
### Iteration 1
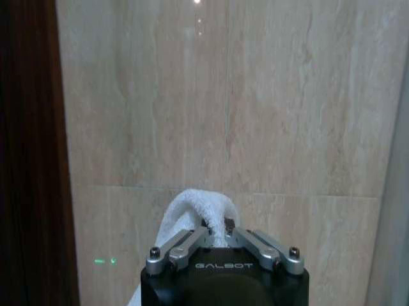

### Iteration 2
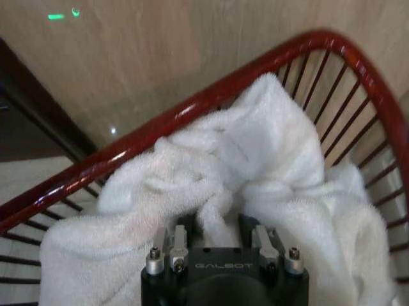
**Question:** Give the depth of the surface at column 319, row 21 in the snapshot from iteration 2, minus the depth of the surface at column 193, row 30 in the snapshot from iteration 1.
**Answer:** -94 millimetres

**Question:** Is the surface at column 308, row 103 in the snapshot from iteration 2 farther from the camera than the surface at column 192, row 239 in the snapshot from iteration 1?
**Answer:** Yes

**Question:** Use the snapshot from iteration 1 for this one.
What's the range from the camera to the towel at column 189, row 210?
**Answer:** 218 millimetres

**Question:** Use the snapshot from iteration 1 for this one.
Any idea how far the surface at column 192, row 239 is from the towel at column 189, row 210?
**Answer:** 53 millimetres

